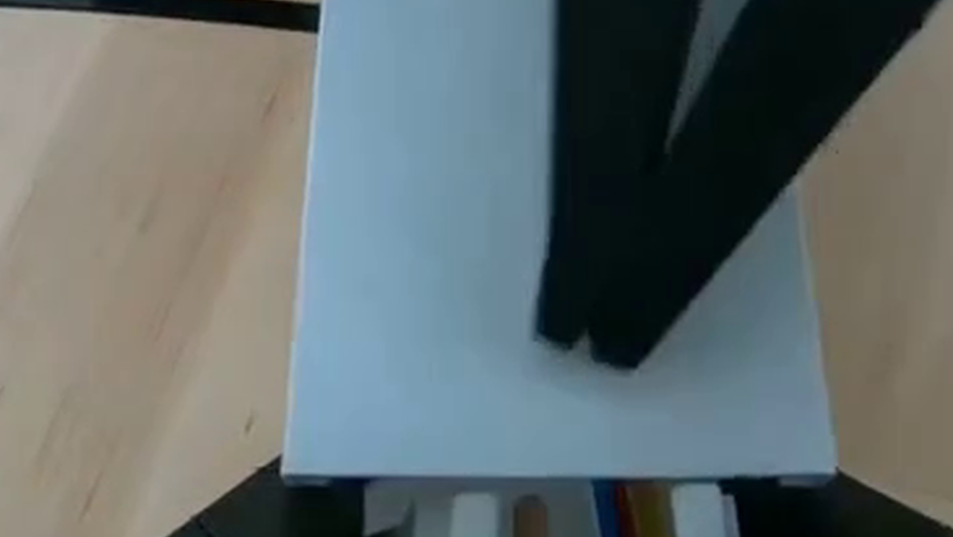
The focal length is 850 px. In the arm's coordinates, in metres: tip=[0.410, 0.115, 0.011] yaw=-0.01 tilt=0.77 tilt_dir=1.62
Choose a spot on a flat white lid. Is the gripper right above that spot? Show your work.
Flat white lid: pixel (490, 233)
Where the gripper would land: (548, 466)
Gap right in the image ≈ -0.006 m
Gap up in the image ≈ 0.017 m
Image right, in the arm's axes = (cos(yaw), sin(yaw)) = (cos(-0.01), sin(-0.01)) = (1.000, -0.010)
Image up, in the arm's axes = (-sin(yaw), cos(yaw)) = (0.010, 1.000)
Move = gap right × image right + gap up × image up = -0.006 × (1.000, -0.010) + 0.017 × (0.010, 1.000) = (-0.006, 0.017) m
Target = tip + move = (0.410, 0.115) + (-0.006, 0.017) = (0.404, 0.132) m
Length of the move = √((-0.006)² + 0.017²) = 0.018 m
Lined up (within 0.02 m)? 0.018 < 0.02, so yes
